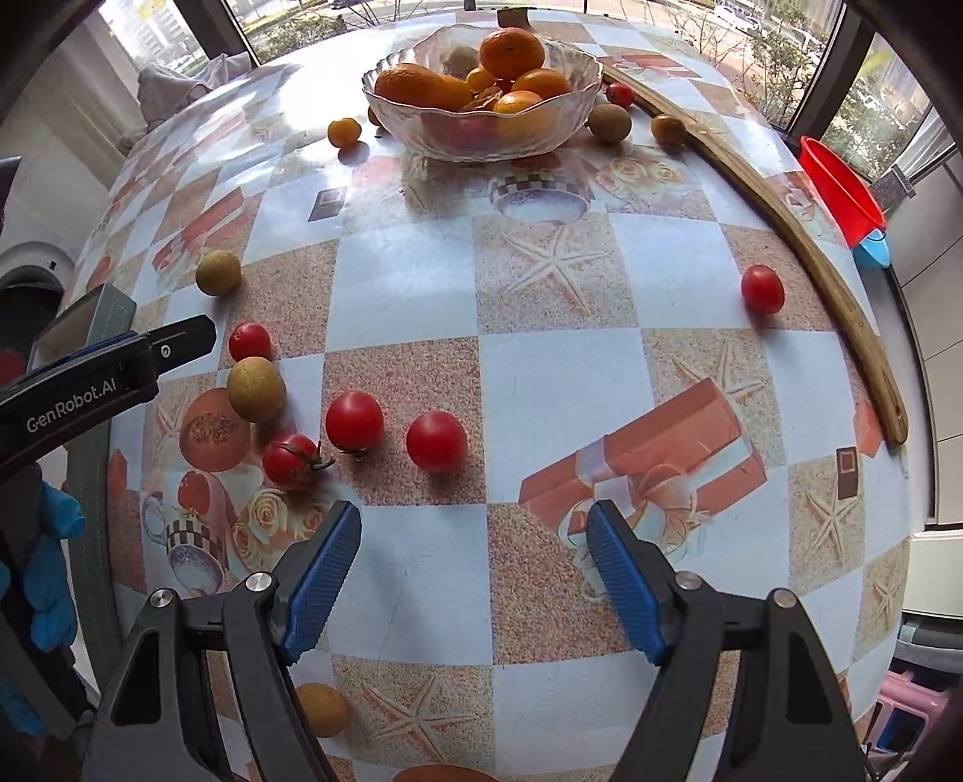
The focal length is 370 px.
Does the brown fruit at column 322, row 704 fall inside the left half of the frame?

yes

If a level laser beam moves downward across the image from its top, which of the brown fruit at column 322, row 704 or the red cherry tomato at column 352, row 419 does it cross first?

the red cherry tomato

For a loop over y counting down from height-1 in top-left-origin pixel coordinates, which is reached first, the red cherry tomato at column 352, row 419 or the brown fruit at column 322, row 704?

the brown fruit

